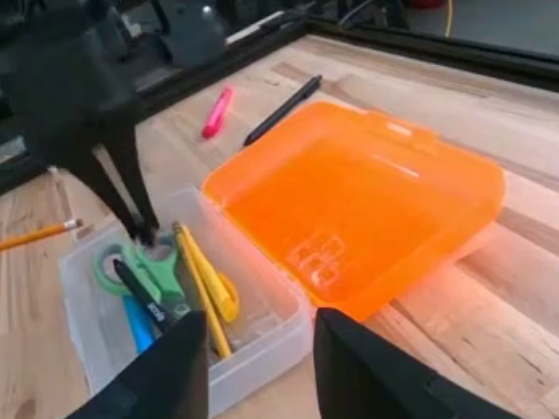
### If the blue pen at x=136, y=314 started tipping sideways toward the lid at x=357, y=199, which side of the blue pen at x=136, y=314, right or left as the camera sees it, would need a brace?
right

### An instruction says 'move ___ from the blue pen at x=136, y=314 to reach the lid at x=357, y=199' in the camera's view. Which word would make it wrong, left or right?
left

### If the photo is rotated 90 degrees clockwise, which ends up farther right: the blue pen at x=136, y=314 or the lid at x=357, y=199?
the lid

